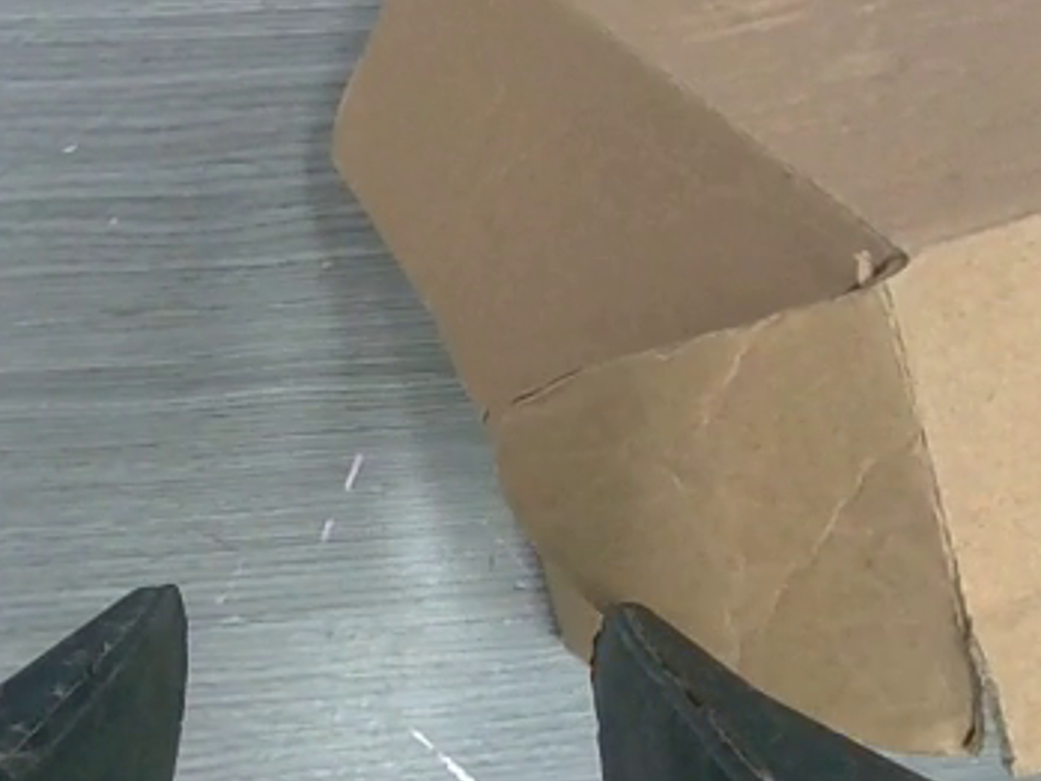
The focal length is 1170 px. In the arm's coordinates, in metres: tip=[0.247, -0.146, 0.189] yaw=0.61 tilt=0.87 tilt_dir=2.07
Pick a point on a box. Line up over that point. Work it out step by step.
Box: pixel (1027, 314)
Spot straight below the gripper: (301, 525)
Offset right in the picture ≈ 0.075 m
Offset up in the picture ≈ 0.038 m
Picture right, in the arm's axes = (cos(yaw), sin(yaw)) = (cos(0.61), sin(0.61)) = (0.820, 0.573)
Picture up, in the arm's axes = (-sin(yaw), cos(yaw)) = (-0.573, 0.820)
Move = offset right · picture right + offset up · picture up = 0.075 · (0.820, 0.573) + 0.038 · (-0.573, 0.820) = (0.040, 0.074) m
Target = tip + move = (0.247, -0.146) + (0.040, 0.074) = (0.287, -0.072) m
Distance to move = √(0.040² + 0.074²) = 0.084 m
Lined up before moving (within 0.02 m)? 0.084 ≥ 0.02, so no
